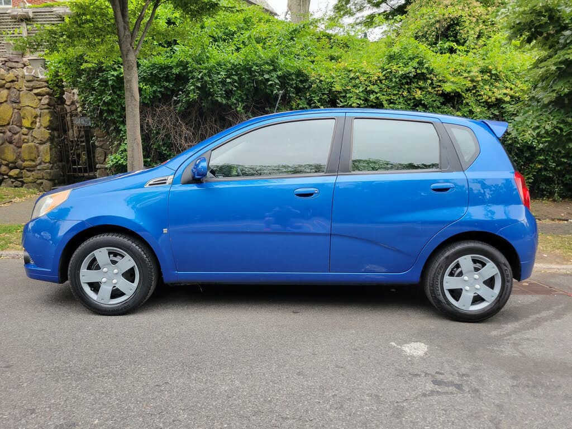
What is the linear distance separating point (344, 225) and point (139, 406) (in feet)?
6.91

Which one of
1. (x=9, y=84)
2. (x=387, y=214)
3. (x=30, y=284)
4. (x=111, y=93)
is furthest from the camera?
(x=9, y=84)

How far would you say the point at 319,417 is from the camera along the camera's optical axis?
8.20 ft

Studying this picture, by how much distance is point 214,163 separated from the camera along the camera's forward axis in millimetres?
4008

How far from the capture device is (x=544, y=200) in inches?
379

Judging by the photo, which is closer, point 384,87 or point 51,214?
point 51,214

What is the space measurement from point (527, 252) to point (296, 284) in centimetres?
201

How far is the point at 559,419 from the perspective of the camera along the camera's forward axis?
8.21 feet

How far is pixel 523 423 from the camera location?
2.47m

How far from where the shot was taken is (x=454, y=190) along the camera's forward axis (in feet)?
12.6

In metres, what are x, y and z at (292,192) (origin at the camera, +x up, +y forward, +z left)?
(0.19, 3.85, -0.06)

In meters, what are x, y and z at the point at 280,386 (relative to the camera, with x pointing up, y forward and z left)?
(-1.08, 2.82, 0.04)

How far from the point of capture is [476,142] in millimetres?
3975

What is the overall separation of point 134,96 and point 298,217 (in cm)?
433

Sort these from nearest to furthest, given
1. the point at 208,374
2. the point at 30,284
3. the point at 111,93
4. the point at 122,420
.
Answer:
the point at 122,420
the point at 208,374
the point at 30,284
the point at 111,93

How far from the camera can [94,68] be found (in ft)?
29.5

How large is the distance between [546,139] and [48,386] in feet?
24.0

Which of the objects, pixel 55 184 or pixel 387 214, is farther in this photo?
pixel 55 184

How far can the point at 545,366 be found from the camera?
315 cm

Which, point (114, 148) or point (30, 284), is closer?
point (30, 284)

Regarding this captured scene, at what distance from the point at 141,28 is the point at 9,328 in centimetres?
629

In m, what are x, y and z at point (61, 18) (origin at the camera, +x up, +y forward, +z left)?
(5.95, 13.62, 6.79)

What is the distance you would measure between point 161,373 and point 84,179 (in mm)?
9817
